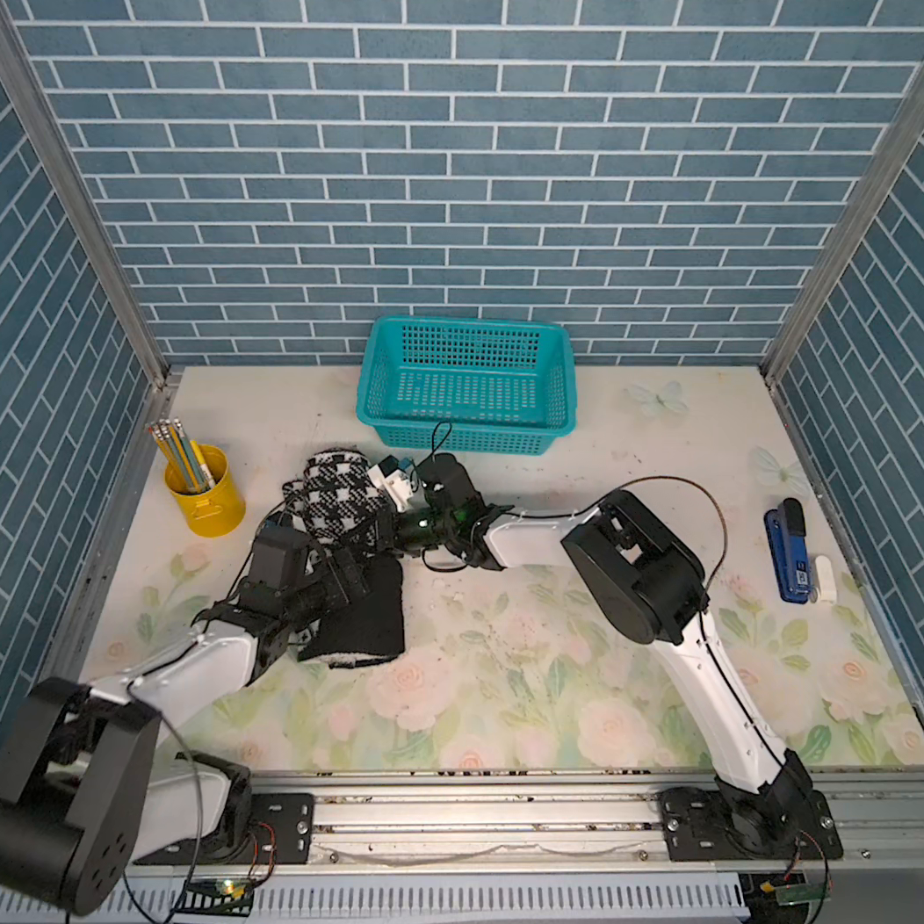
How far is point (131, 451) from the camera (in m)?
1.167
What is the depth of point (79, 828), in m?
0.418
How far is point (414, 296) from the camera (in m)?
1.139
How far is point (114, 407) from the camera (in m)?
1.122
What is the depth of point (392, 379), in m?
1.210
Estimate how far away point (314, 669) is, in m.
0.873
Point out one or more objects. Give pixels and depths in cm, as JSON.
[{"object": "small white eraser", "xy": [824, 567], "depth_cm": 93.7}, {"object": "aluminium base rail", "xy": [364, 823], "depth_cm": 76.5}]
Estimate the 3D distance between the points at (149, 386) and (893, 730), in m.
1.317
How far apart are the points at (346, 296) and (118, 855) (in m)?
0.877
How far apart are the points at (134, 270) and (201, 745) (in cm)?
75.5
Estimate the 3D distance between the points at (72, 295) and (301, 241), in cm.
35.8
